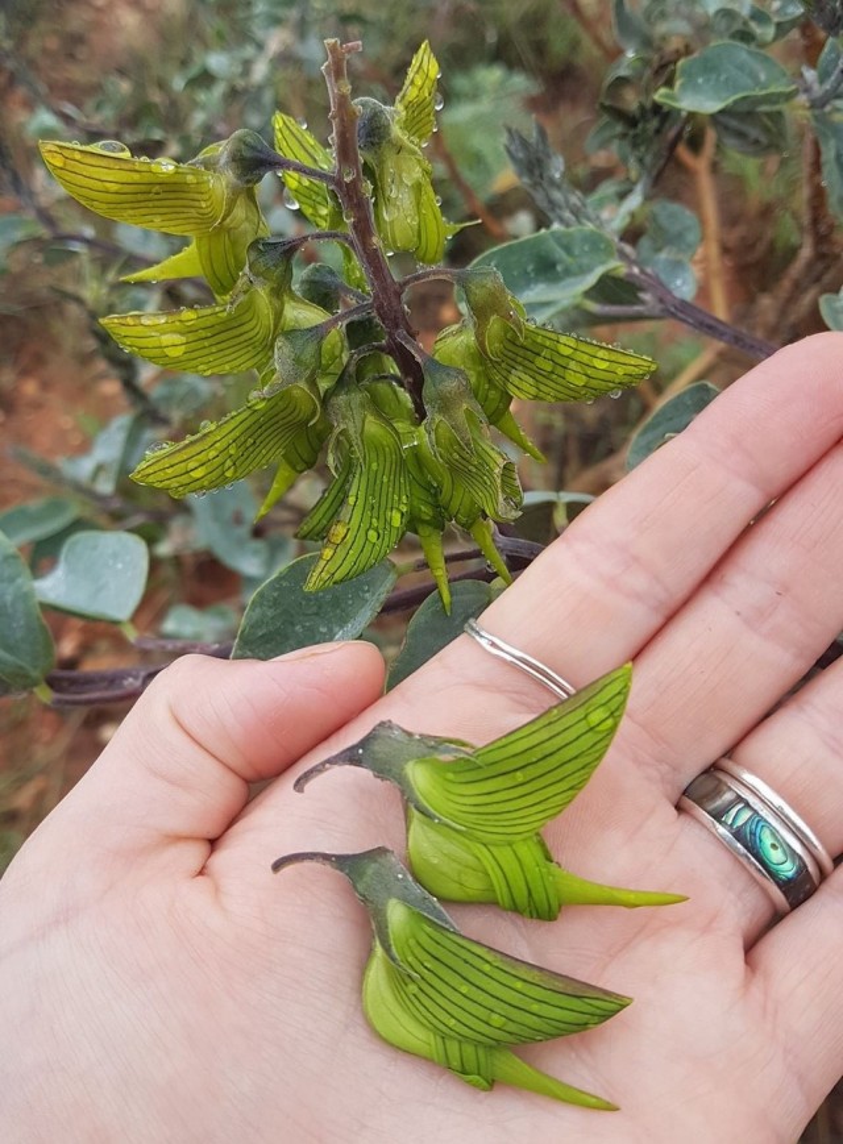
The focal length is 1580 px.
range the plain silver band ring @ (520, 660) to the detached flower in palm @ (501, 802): 4.8 centimetres.
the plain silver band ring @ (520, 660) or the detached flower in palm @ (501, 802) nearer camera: The detached flower in palm.
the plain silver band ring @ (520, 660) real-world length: 2.1 centimetres.
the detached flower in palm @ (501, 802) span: 5.4 centimetres.
